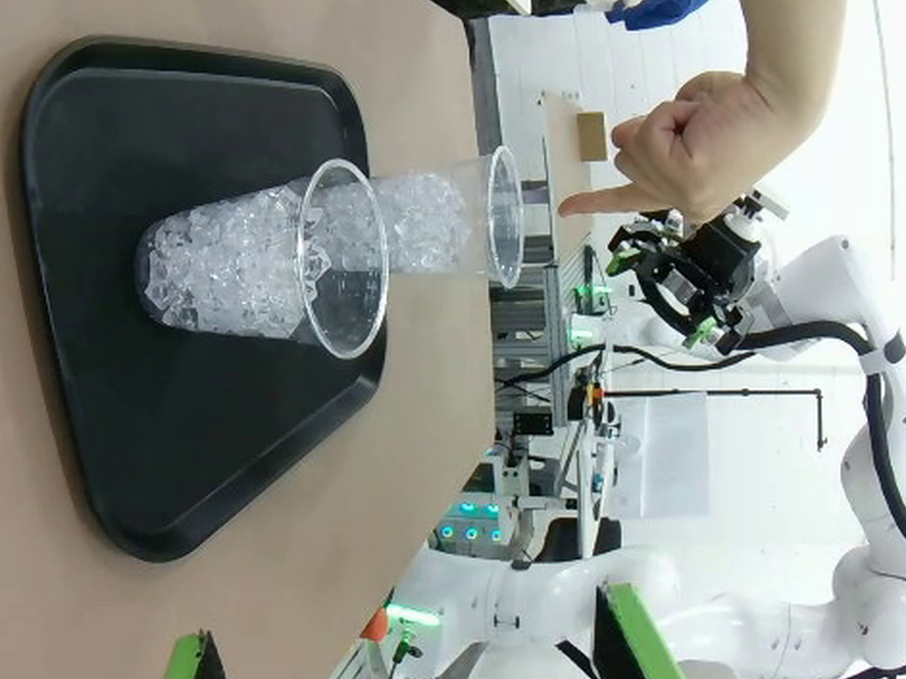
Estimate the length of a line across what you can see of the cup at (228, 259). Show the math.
Real size ≈ 12.8 cm
Edge pixels: (137, 259), (387, 259)
Size in the image = 387 - 137 = 250 px
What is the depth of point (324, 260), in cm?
35.8
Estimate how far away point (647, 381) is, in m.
3.009
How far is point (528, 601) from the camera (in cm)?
84.1
